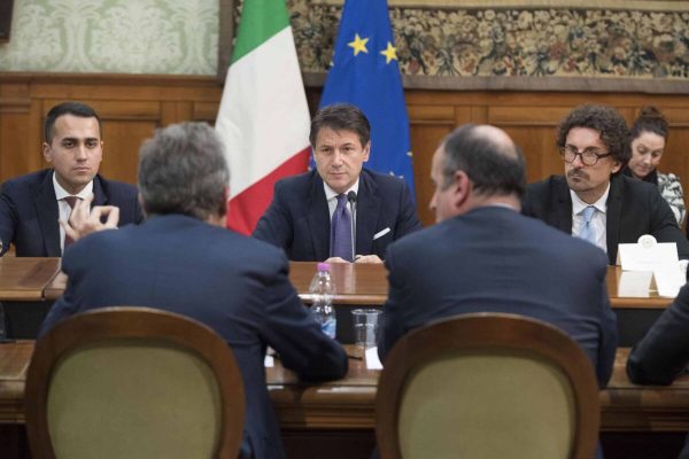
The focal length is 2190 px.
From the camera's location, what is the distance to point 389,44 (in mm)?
10742

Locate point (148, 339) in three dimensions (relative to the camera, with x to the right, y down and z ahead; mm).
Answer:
(-345, 193, 3867)

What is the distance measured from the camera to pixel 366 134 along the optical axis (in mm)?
8094

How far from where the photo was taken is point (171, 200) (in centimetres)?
426

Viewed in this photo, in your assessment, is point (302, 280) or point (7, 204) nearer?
point (302, 280)

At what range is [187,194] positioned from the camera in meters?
4.27

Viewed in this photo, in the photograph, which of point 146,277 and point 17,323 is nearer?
point 146,277

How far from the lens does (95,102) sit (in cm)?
1113

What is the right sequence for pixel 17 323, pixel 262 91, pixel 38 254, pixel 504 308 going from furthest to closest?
pixel 262 91
pixel 38 254
pixel 17 323
pixel 504 308

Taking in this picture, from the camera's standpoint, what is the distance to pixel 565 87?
11.2 metres

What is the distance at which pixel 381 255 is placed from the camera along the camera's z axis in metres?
8.07

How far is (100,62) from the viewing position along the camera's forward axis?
11078 mm

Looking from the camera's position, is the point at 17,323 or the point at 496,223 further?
the point at 17,323

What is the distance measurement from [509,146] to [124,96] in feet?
23.1

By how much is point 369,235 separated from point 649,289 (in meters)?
1.89

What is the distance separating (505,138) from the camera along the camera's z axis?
4285mm

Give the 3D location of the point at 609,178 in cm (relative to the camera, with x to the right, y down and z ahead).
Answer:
(96, -18, 792)

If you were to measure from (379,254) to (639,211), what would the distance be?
0.96 metres

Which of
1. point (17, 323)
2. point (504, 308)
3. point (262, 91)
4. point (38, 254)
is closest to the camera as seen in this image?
point (504, 308)

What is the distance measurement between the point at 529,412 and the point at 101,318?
2.55ft

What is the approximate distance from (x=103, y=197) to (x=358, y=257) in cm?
104

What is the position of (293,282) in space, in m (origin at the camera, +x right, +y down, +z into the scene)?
(-0.15, 0.16, 6.44)

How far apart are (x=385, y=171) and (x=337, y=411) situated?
6.05 metres
